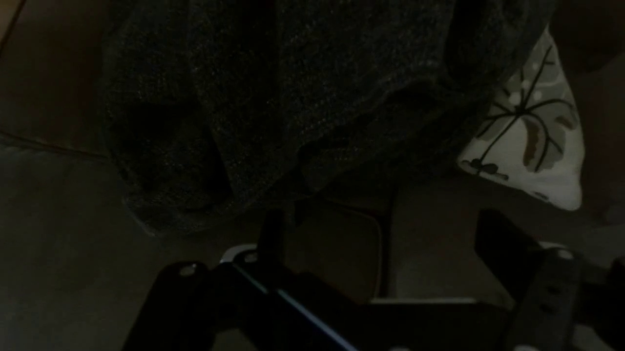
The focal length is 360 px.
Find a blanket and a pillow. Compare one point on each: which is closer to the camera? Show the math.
Blanket: at (302, 83), depth ≈ 24.3 cm
Pillow: at (535, 131), depth ≈ 28.8 cm
Depths: 24.3 < 28.8
Closer: blanket
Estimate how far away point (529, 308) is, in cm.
8.5
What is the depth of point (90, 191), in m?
0.425
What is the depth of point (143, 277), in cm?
39.4
